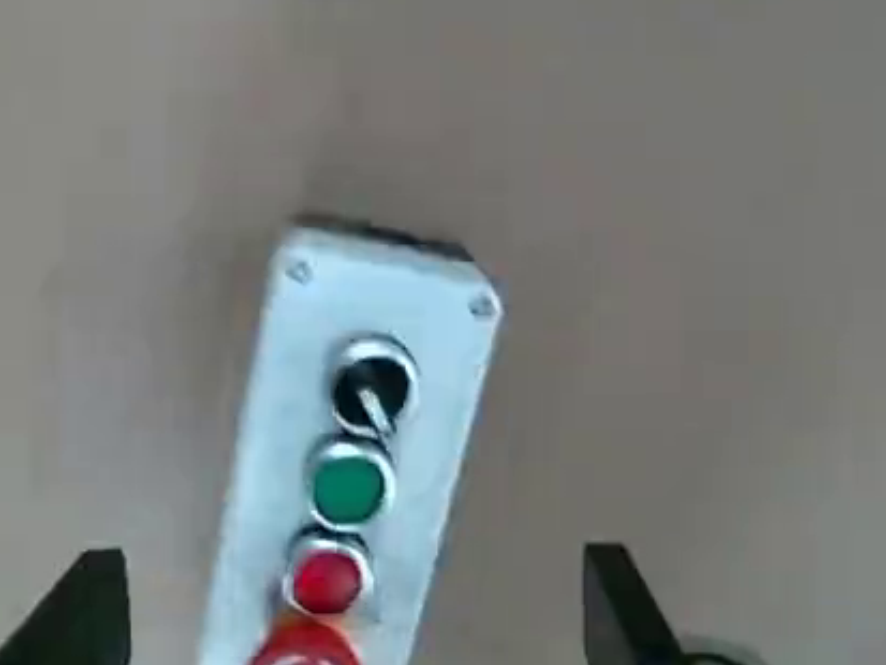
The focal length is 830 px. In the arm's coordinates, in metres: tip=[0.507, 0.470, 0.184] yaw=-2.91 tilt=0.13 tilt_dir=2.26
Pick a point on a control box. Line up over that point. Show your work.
Control box: at (378, 320)
Going straight down, the gripper lands at: (362, 376)
Offset right in the image ≈ 0.005 m
Offset up in the image ≈ 0.014 m
Image right, in the arm's axes = (cos(yaw), sin(yaw)) = (cos(-2.91), sin(-2.91)) = (-0.973, -0.230)
Image up, in the arm's axes = (-sin(yaw), cos(yaw)) = (0.230, -0.973)
Move = offset right * image right + offset up * image up = 0.005 * (-0.973, -0.230) + 0.014 * (0.230, -0.973) = (-0.002, -0.015) m
Goal = tip + move = (0.507, 0.470) + (-0.002, -0.015) = (0.505, 0.455) m
Length of the move = sqrt((-0.002)^2 + (-0.015)^2) = 0.015 m
Already lined up (within 0.02 m)? 0.015 < 0.02, so yes
